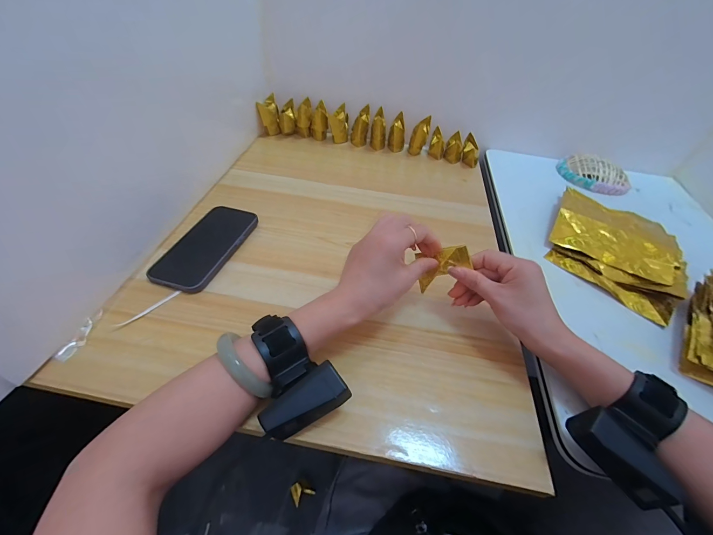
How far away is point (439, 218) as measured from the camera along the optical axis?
0.489 meters

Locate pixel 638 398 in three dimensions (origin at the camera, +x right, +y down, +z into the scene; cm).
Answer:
(22.3, 10.4, 24.2)

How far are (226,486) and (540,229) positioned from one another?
0.952 meters

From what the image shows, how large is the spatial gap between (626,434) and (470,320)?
0.155 meters

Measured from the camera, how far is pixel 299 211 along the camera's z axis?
1.553ft

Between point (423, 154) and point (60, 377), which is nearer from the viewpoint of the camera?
point (60, 377)

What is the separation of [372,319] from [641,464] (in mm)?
239

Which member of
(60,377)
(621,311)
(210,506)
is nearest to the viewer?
(60,377)

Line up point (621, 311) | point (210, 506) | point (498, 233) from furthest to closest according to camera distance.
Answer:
point (210, 506) → point (498, 233) → point (621, 311)

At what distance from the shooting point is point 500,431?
275 mm

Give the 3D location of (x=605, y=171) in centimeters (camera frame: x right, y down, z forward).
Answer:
(46.0, -17.7, 56.6)

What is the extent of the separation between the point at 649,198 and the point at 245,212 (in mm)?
720

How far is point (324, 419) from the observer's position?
0.268m

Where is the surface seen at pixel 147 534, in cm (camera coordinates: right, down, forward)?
(-12.5, 16.0, 18.3)

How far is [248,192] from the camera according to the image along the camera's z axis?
0.498 meters

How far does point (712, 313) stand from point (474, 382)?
0.916ft

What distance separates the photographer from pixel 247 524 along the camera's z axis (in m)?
0.777

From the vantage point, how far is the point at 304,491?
0.817 m

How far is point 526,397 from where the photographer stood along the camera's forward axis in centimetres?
29.6

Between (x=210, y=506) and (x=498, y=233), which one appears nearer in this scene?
(x=498, y=233)

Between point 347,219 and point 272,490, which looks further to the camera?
point 272,490

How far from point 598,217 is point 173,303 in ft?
1.957

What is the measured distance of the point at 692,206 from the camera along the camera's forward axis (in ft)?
1.786
